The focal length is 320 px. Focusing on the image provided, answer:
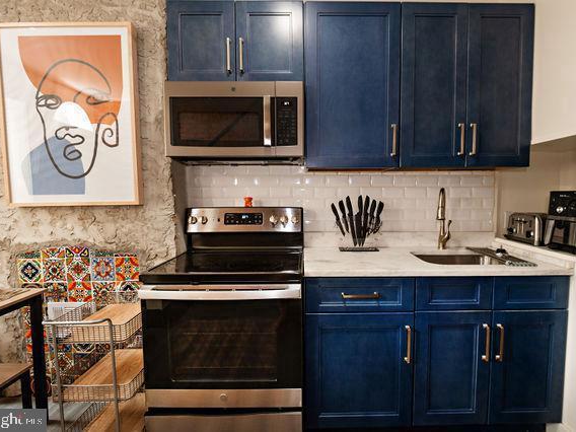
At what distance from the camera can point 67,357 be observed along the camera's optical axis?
82.3 inches

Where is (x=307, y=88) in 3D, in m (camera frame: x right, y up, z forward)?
(0.12, 0.74, 1.85)

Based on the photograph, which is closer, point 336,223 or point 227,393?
point 227,393

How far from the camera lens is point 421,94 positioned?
1827mm

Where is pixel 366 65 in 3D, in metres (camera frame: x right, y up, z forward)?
(0.46, 0.87, 1.83)

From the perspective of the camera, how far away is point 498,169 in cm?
208

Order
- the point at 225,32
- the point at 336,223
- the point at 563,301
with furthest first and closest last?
the point at 336,223, the point at 225,32, the point at 563,301

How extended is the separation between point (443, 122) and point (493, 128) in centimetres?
30

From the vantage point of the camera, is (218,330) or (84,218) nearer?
(218,330)

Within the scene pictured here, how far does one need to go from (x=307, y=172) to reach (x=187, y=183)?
829 millimetres

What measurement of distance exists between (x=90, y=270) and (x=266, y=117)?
1438 millimetres

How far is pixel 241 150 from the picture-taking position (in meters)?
1.81

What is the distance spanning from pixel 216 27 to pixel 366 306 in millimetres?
1747

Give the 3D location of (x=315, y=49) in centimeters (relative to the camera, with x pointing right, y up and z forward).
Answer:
(16, 96, 183)

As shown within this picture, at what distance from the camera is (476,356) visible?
1582 mm

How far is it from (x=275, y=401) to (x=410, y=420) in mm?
711

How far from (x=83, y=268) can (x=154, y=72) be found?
128 centimetres

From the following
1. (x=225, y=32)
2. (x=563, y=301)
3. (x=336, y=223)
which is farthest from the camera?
(x=336, y=223)

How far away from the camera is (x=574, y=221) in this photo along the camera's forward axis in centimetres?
153

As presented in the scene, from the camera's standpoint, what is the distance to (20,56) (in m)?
1.91

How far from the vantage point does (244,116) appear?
1804 mm

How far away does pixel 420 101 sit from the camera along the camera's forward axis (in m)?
1.83
